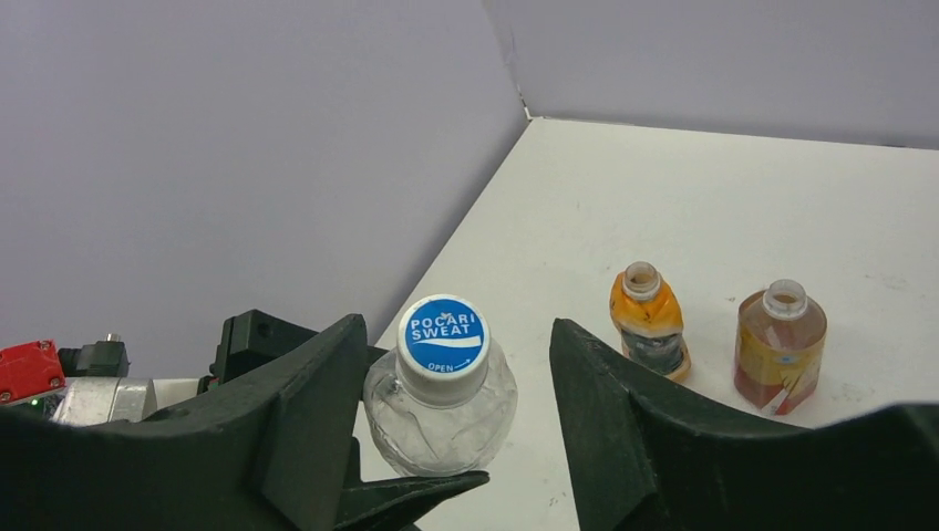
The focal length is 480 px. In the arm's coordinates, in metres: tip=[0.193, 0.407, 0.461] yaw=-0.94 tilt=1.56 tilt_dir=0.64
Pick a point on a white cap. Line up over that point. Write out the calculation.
White cap: pixel (441, 362)
Going straight down, the gripper lands at: (456, 323)
Offset right in the image ~ -0.005 m
Offset up in the image ~ -0.012 m
Image right, in the arm's axes = (cos(yaw), sin(yaw)) = (cos(-0.94), sin(-0.94)) = (0.590, -0.808)
Image up, in the arm's axes = (-sin(yaw), cos(yaw)) = (0.808, 0.590)
Move = offset right * image right + offset up * image up = -0.005 * (0.590, -0.808) + (-0.012) * (0.808, 0.590) = (-0.013, -0.003) m
Target = tip + move = (0.193, 0.407) + (-0.013, -0.003) = (0.180, 0.404) m
Length of the move = sqrt((-0.013)**2 + (-0.003)**2) = 0.013 m
Already lined up (within 0.02 m)? 0.013 < 0.02, so yes
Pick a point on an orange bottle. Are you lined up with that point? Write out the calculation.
Orange bottle: pixel (643, 303)
Going straight down, the gripper lands at: (456, 323)
Offset right in the image ~ 0.055 m
Offset up in the image ~ 0.155 m
Image right, in the arm's axes = (cos(yaw), sin(yaw)) = (cos(-0.94), sin(-0.94)) = (0.590, -0.808)
Image up, in the arm's axes = (-sin(yaw), cos(yaw)) = (0.808, 0.590)
Move = offset right * image right + offset up * image up = 0.055 * (0.590, -0.808) + 0.155 * (0.808, 0.590) = (0.158, 0.047) m
Target = tip + move = (0.193, 0.407) + (0.158, 0.047) = (0.351, 0.454) m
Length of the move = sqrt(0.158**2 + 0.047**2) = 0.165 m
Lined up (within 0.02 m)? 0.165 >= 0.02, so no
